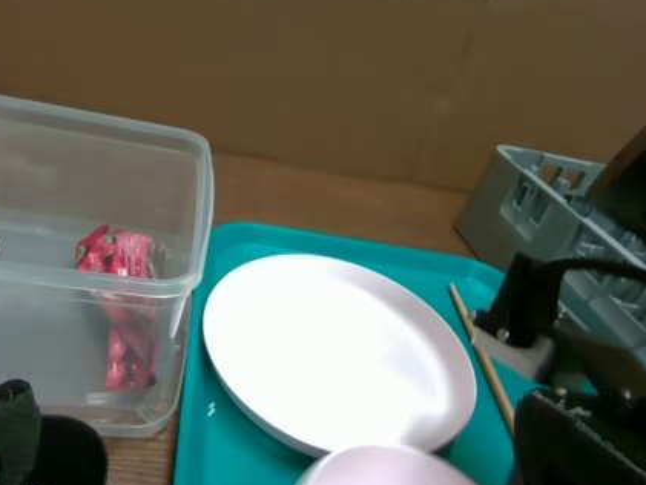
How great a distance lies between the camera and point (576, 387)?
0.235m

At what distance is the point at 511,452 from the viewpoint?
1.076ft

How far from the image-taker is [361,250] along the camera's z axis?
47.1cm

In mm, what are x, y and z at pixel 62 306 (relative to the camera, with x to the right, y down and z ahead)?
(-113, 28, 207)

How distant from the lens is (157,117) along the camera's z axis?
0.565m

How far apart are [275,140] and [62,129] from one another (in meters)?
0.306

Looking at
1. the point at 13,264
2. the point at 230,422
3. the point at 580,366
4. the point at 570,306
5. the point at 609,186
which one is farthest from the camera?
the point at 570,306

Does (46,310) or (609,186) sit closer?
(609,186)

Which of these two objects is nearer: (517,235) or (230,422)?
(230,422)

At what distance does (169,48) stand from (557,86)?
1.558ft

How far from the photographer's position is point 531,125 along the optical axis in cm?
66.7

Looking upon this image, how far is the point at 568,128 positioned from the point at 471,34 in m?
0.200

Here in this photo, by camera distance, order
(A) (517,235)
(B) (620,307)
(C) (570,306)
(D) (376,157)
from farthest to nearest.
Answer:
(D) (376,157) > (A) (517,235) > (C) (570,306) > (B) (620,307)

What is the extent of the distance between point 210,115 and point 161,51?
8.9cm

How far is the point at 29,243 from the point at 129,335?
18.7 cm

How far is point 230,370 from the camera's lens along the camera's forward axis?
0.983 ft

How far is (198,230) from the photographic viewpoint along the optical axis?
0.833ft

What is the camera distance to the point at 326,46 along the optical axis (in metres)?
0.558

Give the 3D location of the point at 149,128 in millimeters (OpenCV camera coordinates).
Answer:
(-123, -81, 342)

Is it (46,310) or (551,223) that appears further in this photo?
(551,223)

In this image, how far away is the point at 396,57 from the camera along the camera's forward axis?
1.906 feet

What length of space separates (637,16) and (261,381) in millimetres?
622

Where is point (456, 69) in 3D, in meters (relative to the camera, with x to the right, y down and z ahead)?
(0.158, -0.206, 0.605)
